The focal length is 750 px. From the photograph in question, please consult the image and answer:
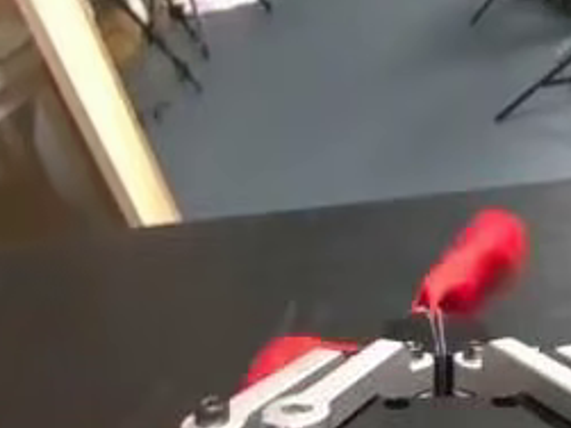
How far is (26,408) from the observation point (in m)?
0.38

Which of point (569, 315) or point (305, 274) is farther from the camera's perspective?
point (305, 274)

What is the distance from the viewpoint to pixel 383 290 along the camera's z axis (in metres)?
0.37

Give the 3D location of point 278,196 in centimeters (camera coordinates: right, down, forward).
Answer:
(-1.2, -5.4, 227.5)

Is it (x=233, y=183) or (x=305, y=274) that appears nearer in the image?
(x=305, y=274)

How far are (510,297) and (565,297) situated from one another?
0.02 m

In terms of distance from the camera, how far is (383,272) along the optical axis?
37.9 centimetres

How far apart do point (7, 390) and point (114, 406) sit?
68 millimetres

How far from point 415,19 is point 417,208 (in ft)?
10.18

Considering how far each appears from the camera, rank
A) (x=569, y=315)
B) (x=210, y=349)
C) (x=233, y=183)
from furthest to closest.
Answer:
(x=233, y=183) → (x=210, y=349) → (x=569, y=315)

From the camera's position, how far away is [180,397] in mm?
351

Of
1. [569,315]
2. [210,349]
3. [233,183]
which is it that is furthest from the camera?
[233,183]

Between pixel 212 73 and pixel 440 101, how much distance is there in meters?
1.37

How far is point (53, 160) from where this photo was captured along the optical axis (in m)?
1.20

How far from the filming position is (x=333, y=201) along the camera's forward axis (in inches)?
84.70

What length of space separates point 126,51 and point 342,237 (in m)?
3.77

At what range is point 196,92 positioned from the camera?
132.32 inches

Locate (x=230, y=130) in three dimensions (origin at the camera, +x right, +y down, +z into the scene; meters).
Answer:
(-0.194, -0.315, 2.856)

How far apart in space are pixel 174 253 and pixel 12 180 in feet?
2.81

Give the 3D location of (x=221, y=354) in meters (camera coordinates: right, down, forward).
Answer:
(-0.028, 0.065, 0.367)

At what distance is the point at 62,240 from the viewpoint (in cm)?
52.3

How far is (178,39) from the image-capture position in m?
4.19
